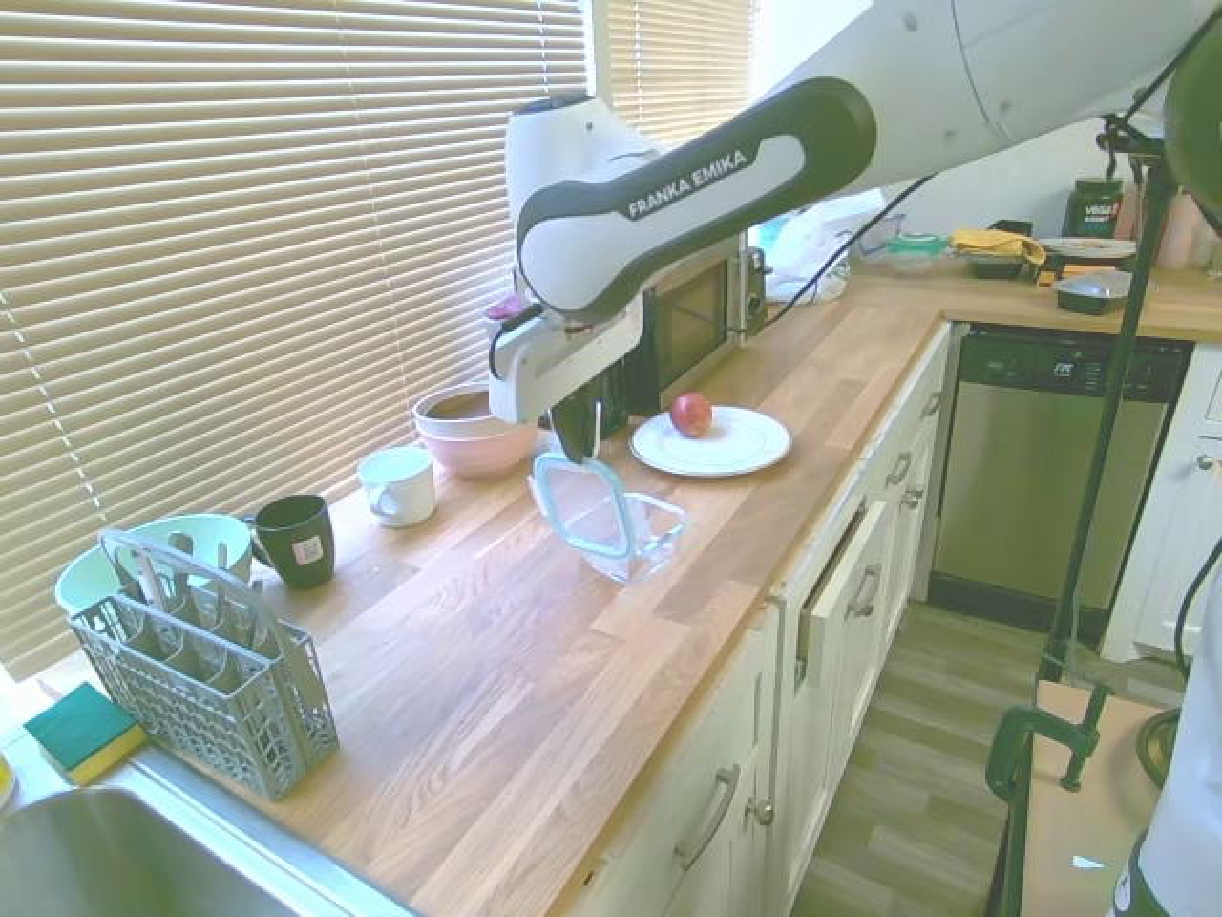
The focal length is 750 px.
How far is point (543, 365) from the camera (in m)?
0.670
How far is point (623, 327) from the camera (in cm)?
75.2
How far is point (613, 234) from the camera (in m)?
0.483
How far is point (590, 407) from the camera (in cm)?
76.6
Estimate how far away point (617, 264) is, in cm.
49.3
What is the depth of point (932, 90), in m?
0.394
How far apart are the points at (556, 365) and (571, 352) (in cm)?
2.4
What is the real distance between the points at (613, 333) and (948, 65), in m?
0.402
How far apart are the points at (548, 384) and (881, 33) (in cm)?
38.2
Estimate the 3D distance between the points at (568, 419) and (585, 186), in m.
0.287
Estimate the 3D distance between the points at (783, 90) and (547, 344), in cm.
30.6
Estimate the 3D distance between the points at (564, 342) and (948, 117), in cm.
36.9
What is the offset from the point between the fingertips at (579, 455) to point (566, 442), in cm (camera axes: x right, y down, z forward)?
-1.3, -1.4, -1.7
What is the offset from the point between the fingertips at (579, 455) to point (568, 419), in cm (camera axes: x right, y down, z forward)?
-0.9, -3.6, -4.8
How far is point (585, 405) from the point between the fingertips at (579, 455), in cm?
6.6
